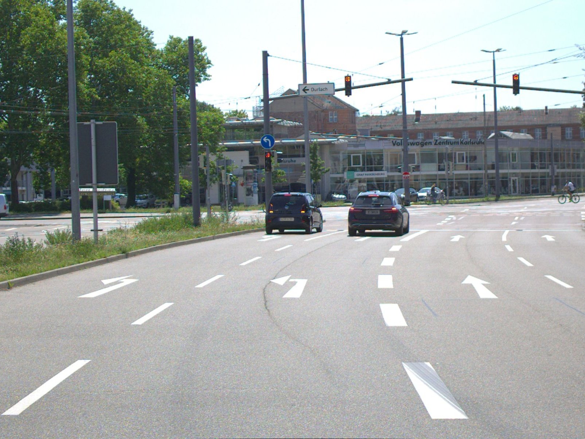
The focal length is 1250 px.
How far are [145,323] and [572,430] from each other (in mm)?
7487

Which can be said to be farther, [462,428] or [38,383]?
[38,383]

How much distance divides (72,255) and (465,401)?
19009 millimetres

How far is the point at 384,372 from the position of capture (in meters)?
10.9

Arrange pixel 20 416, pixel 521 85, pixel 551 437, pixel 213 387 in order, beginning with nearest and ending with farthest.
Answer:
pixel 551 437
pixel 20 416
pixel 213 387
pixel 521 85

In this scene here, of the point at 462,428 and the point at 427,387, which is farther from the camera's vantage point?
the point at 427,387

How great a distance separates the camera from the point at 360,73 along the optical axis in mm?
51346

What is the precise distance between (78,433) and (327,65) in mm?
44171

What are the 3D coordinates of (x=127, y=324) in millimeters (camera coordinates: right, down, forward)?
(-1947, 1232, 14793)

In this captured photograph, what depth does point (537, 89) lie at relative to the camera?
51.2 meters

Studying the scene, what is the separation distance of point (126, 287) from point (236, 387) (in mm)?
10791

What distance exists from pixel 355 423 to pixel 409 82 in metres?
43.8

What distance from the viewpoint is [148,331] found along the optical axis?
14.0 metres

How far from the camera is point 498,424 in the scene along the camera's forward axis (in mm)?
8437

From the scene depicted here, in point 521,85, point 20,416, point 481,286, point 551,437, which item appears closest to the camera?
point 551,437

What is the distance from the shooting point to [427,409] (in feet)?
29.6

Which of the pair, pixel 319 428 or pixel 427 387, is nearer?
pixel 319 428

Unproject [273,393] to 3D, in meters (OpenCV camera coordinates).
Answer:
(-0.15, 1.33, 9.71)

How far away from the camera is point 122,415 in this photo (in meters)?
8.83

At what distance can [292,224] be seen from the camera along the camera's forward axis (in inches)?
1727

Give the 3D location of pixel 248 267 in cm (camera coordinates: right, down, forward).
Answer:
(-92, 98, 2589)

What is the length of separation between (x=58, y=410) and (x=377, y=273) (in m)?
15.4

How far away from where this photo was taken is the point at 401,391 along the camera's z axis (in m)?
9.92
